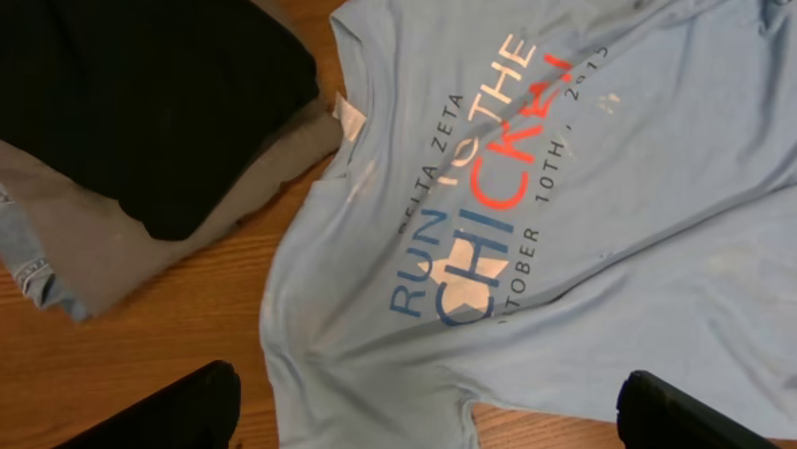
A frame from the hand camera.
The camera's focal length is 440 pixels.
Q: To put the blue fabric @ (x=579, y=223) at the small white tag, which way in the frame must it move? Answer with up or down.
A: up
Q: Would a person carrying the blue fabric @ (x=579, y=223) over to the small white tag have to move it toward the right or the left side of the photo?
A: left
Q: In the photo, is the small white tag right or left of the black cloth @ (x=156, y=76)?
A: right
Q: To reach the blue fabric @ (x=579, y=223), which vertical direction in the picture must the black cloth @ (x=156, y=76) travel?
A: down
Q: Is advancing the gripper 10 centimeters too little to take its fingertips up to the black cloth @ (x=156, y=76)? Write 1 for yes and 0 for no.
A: 1
